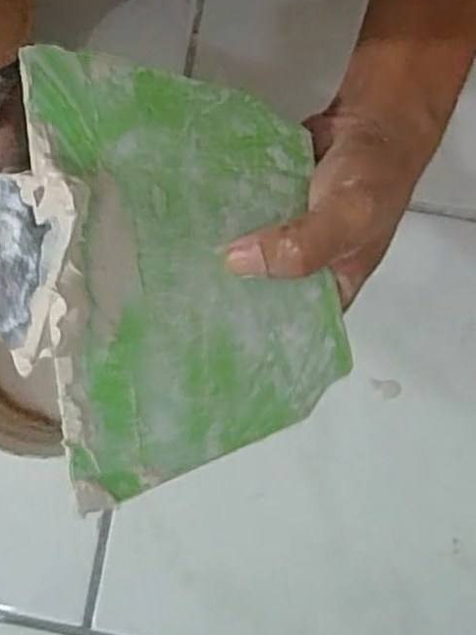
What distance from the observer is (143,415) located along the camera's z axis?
26.9 centimetres

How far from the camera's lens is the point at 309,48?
1.697 ft

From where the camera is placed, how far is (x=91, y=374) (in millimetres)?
263

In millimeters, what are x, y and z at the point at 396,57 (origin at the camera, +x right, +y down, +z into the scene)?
(68, -115, 316)

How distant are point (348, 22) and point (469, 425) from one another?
29.6 cm

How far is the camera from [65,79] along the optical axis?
0.266m

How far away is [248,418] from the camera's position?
0.952 ft

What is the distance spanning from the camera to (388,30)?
0.319m

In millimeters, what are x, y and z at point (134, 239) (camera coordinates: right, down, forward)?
(-41, -31, 275)

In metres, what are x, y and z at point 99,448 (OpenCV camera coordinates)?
(-0.051, 0.046, 0.260)

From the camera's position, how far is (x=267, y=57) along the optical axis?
514 millimetres

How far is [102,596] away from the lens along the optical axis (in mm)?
453

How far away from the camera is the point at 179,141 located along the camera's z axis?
289mm

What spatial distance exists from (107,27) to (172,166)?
283 millimetres

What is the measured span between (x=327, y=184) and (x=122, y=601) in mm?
297
